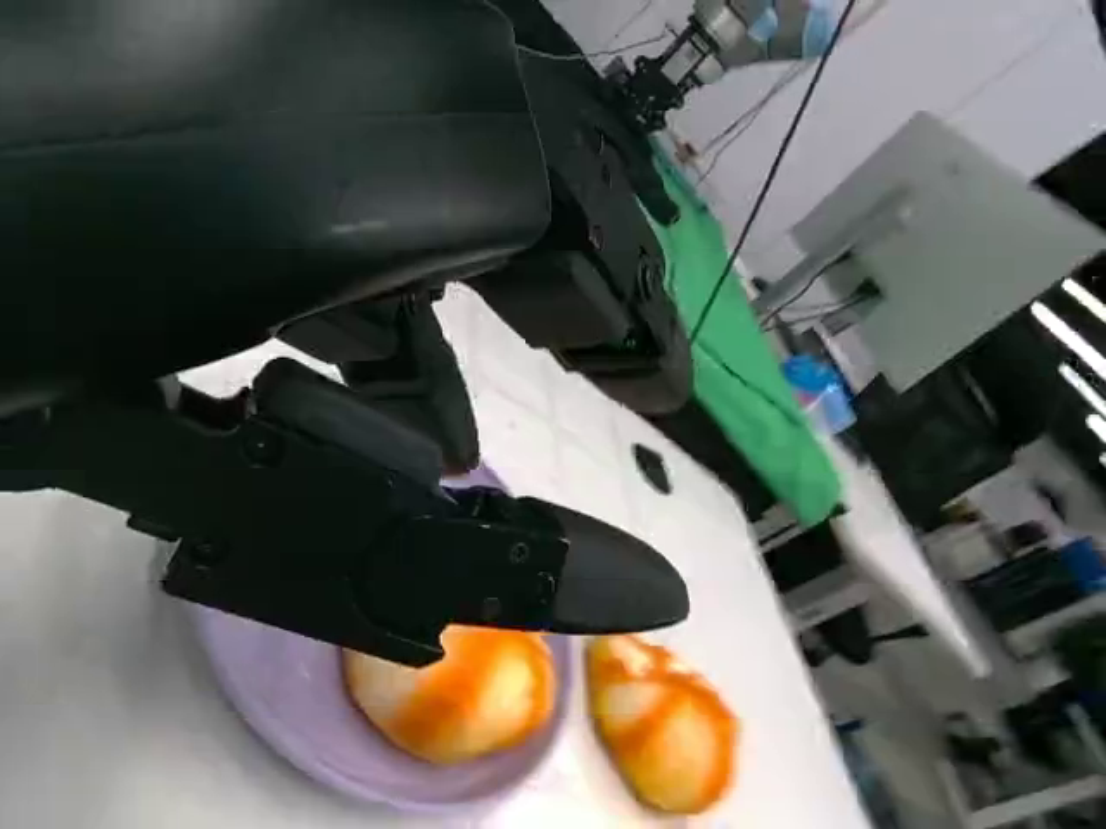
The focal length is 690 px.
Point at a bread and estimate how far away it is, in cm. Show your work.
Position in the image: (458, 693)
Edges: (367, 717), (554, 669)
Span in the image = sqrt((554 - 367)**2 + (717 - 669)**2) = 193 px
Actual span ~ 7.6 cm
Distance from the camera = focal length * actual span / span in the image = 690 * 7.6 / 193 = 27.2 cm
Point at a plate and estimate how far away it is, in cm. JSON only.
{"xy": [279, 710], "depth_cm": 23.4}
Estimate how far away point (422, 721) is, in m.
0.245
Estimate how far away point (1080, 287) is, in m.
4.207
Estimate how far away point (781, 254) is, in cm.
193.3
